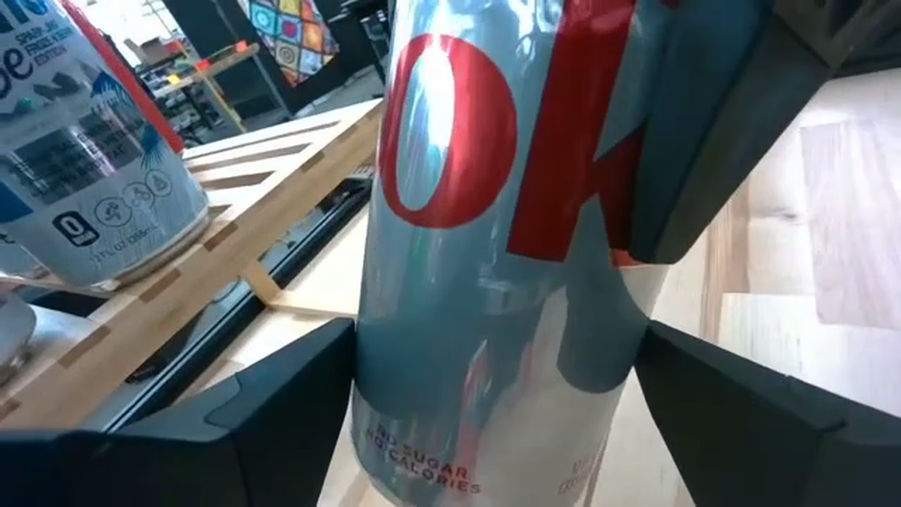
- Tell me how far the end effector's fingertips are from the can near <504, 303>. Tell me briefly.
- Distance from the fingertips to the can near <504, 303>: 1.3 inches.
